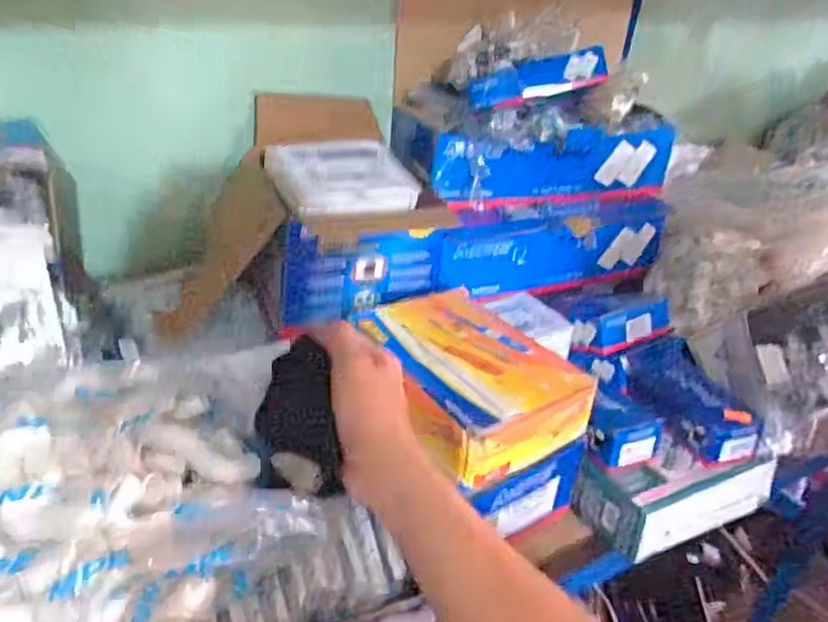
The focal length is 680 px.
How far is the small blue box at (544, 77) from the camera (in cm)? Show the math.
Endpoints: (465, 95), (606, 62)
True size ≈ 15.0 cm
Apparent size = √((606 − 465)² + (95 − 62)²) = 145 px
Distance from the camera = focal length × true size ÷ apparent size = 680 × 15.0 ÷ 145 = 70.3 cm
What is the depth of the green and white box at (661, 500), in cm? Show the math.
Endpoints: (572, 495), (769, 498)
True size ≈ 17.3 cm
Apparent size = √((769 − 572)² + (498 − 495)²) = 197 px
Distance from the camera = focal length × true size ÷ apparent size = 680 × 17.3 ÷ 197 = 59.7 cm
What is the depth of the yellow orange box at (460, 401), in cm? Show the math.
Endpoints: (436, 292), (530, 466)
True size ≈ 17.1 cm
Apparent size = √((530 − 436)² + (466 − 292)²) = 198 px
Distance from the camera = focal length × true size ÷ apparent size = 680 × 17.1 ÷ 198 = 58.7 cm
